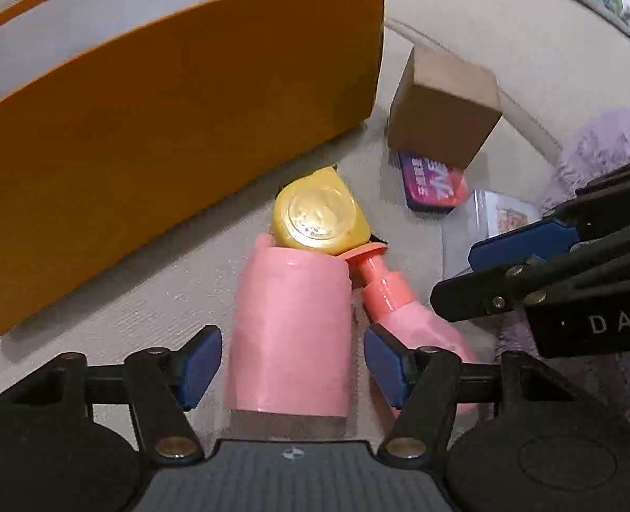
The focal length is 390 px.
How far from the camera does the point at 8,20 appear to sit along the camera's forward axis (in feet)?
0.632

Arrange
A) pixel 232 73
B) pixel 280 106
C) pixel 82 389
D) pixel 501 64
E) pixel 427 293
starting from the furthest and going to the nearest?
pixel 501 64 > pixel 427 293 > pixel 280 106 > pixel 232 73 > pixel 82 389

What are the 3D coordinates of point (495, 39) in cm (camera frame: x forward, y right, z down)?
(36.9, 21.2, -24.5)

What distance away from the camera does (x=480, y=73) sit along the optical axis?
0.214m

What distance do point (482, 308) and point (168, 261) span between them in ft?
0.555

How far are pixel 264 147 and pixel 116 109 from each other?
0.095 metres

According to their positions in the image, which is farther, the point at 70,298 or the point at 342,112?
the point at 342,112

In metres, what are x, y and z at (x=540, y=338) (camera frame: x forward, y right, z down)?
(0.103, 0.068, 0.025)

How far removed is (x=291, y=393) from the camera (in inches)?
5.42

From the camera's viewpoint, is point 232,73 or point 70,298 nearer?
point 232,73

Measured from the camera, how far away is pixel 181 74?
14.3cm

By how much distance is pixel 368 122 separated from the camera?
280mm

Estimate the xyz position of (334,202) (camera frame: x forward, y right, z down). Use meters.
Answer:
(0.221, 0.011, -0.030)

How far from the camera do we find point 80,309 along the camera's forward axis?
0.199m

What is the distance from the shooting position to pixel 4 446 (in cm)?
4.7

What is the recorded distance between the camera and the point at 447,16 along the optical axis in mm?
397

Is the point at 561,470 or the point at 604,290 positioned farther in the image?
the point at 604,290

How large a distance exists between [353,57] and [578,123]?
0.818 feet

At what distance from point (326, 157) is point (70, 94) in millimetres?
176

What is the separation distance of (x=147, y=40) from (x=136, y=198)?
0.080 meters

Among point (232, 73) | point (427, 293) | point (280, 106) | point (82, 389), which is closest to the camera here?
point (82, 389)

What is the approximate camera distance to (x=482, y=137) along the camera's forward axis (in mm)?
223

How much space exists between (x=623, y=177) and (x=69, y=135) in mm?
228
